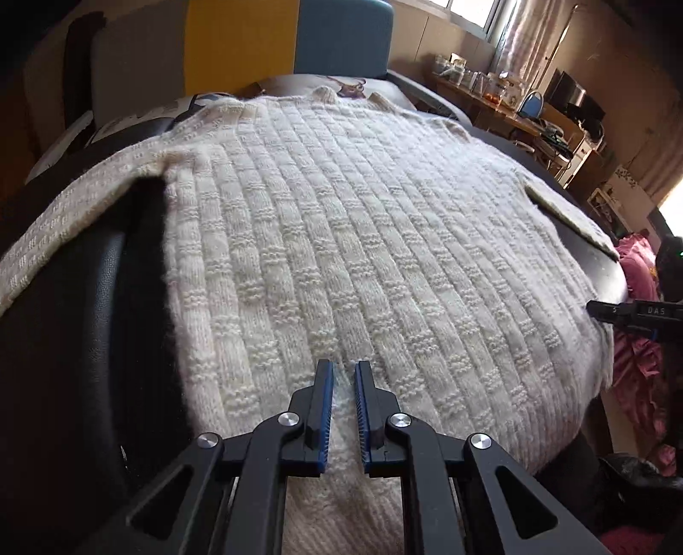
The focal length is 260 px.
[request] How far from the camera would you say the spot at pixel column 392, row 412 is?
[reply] 85mm
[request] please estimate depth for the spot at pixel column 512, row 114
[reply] 899mm
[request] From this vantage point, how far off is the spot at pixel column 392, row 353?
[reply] 129mm
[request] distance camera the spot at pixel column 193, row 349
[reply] 108mm
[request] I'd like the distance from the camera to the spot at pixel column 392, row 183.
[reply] 217mm
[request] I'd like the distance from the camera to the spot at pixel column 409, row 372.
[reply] 124mm
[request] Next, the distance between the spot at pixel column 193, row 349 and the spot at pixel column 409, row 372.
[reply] 105mm
